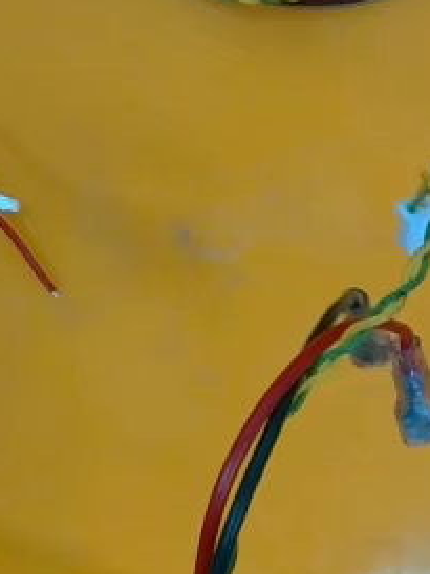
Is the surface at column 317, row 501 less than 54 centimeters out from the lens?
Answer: yes
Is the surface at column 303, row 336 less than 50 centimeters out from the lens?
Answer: yes
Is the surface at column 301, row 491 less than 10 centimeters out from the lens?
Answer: no
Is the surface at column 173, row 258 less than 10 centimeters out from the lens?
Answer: no
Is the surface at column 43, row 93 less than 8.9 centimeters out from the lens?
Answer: no
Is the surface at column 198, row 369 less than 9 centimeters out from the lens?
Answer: no
